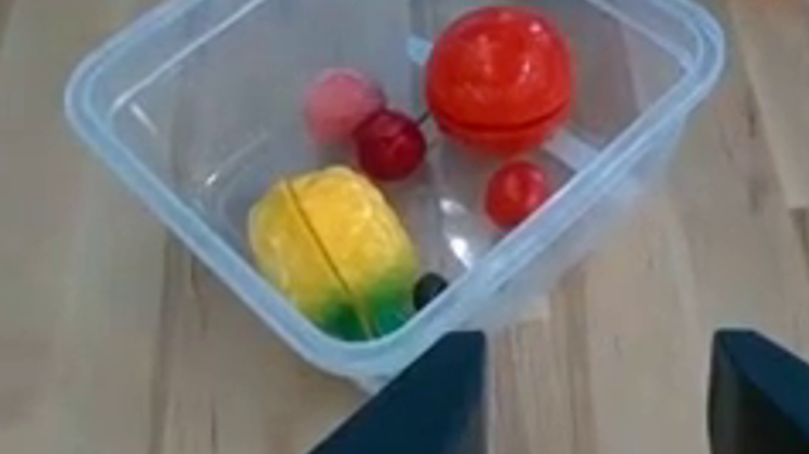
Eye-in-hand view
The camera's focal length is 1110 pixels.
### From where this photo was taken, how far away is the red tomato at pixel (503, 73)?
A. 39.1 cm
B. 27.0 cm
A. 39.1 cm

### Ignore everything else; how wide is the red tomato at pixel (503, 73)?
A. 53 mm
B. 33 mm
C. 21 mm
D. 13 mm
A. 53 mm

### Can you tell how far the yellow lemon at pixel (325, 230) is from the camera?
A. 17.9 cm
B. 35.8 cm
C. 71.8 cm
B. 35.8 cm

